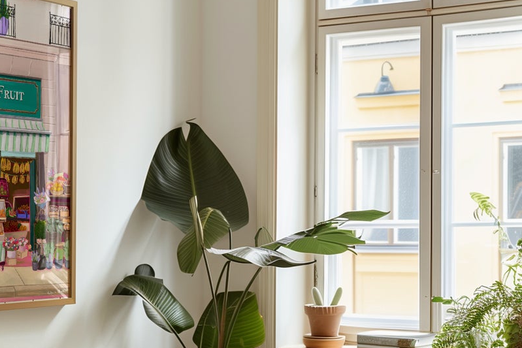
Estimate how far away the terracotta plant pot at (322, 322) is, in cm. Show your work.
Opposite edges: (304, 309), (346, 309)
True size: about 19.0 cm
Size in the image = 346 - 304 = 42 px
Focal length: about 990 px
Distance from the camera = focal length * true size / size in the image = 990 * 19.0 / 42 = 447.9 cm
